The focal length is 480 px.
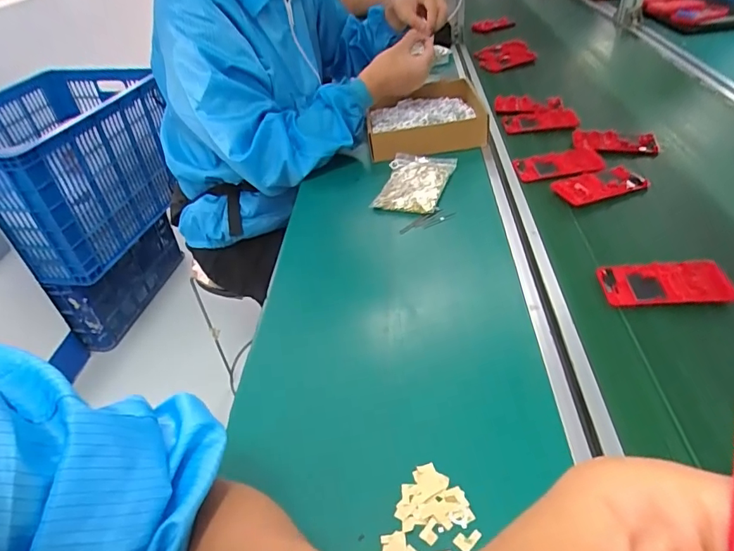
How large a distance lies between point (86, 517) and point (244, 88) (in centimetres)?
70.4

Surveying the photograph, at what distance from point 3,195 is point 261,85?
83.4 cm

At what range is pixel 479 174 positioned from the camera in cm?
74.4

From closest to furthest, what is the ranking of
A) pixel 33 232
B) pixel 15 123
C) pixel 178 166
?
pixel 178 166, pixel 33 232, pixel 15 123

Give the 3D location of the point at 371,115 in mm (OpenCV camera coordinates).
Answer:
(9, -307, 920)

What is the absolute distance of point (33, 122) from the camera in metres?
1.699

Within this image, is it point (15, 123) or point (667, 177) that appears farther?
point (15, 123)

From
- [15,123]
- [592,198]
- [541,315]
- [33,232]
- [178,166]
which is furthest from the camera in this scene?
[15,123]

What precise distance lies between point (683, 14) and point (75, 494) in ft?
4.976

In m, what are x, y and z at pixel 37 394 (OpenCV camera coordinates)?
(-0.175, 0.063, 0.254)

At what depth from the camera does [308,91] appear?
2.872ft

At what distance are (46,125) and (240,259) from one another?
1273mm

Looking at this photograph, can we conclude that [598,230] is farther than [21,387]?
Yes

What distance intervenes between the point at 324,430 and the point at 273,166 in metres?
0.515

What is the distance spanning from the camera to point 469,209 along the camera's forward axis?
0.699 meters

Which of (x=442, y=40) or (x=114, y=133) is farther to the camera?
(x=114, y=133)

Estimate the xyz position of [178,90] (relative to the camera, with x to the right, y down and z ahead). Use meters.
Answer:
(-0.312, -0.305, 0.793)

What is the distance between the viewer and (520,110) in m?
0.925

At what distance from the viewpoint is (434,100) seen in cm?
91.8

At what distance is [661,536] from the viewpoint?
10.0 cm

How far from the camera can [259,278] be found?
3.297 ft

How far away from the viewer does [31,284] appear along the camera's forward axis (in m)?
1.337

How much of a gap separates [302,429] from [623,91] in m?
1.160
